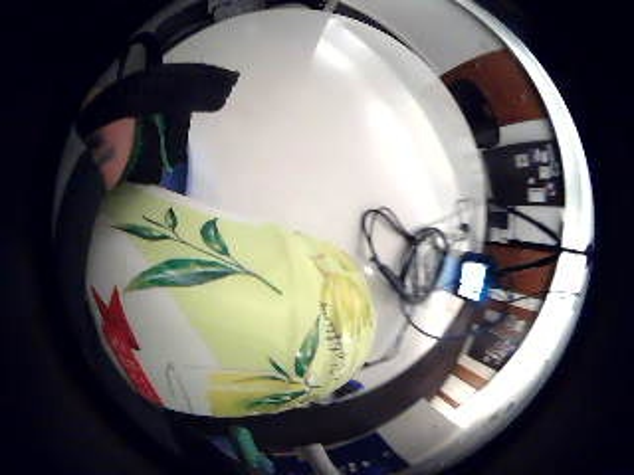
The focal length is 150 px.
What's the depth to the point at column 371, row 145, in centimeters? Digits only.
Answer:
21.6
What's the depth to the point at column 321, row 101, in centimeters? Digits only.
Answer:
18.1
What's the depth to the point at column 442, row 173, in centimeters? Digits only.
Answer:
28.7
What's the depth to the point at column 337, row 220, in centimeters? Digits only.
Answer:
20.7
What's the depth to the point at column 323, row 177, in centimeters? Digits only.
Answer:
19.3
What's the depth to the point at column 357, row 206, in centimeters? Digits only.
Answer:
21.6
